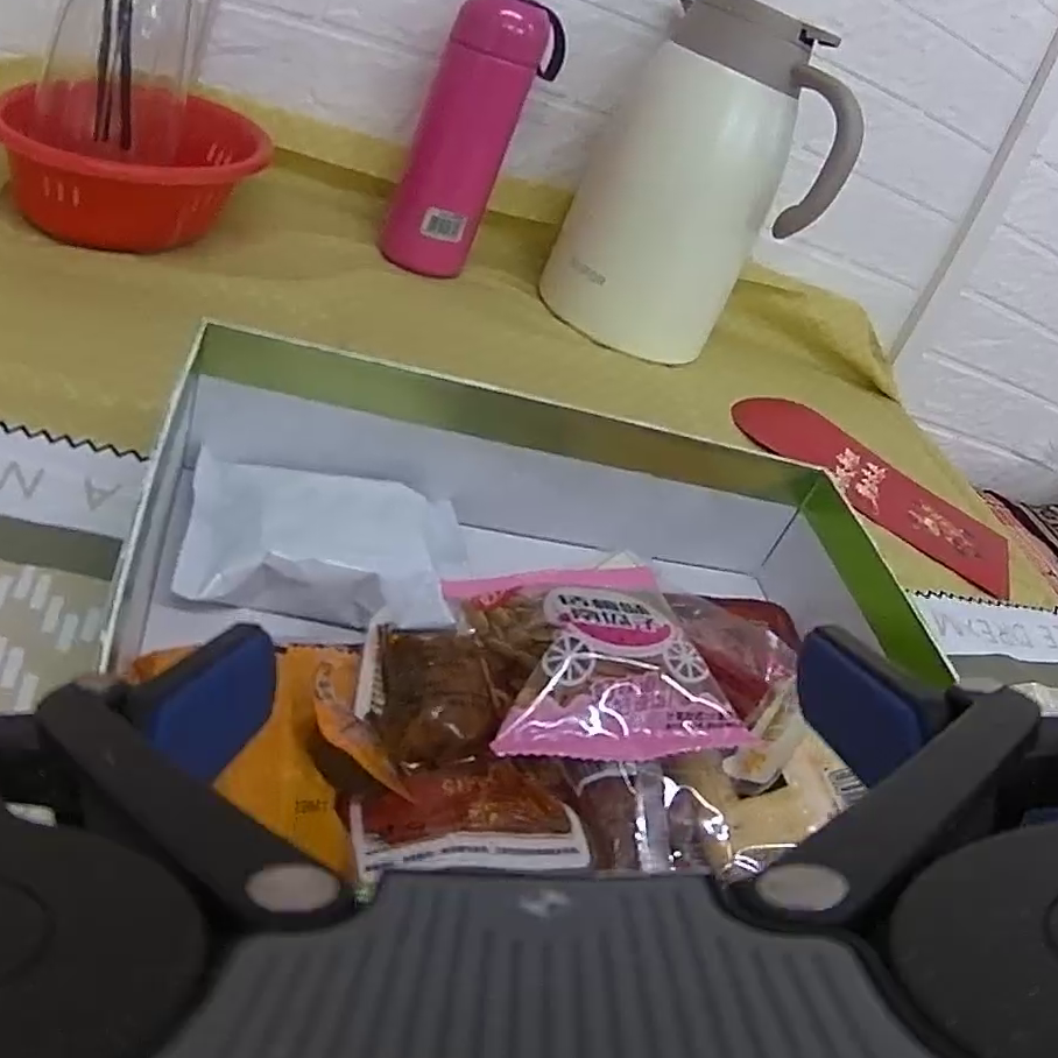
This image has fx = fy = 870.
Would it be a mistake to say the red envelope is farther from the camera than the pink packet seen at x=619, y=676?
Answer: no
Seen from the camera, does reaching the red envelope from its left put the hand between the cream thermos jug and the red envelope?
Answer: yes
Which horizontal direction in the image must a gripper holding the red envelope go to deliver it to the pink packet seen at x=619, y=676, right or left?
Answer: left
If a point cloud filter discards everything nearer than a cutoff distance, which of the red envelope or the pink packet seen at x=619, y=676 could survive while the other is cut?
Answer: the red envelope
Suppose a half-photo thumbnail must include the white packet seen at x=316, y=536. Which half, right or left, should it show?
Answer: left
Would the cream thermos jug need a longer hook than the white packet seen at x=316, y=536 to pull it in to the camera?
Answer: yes
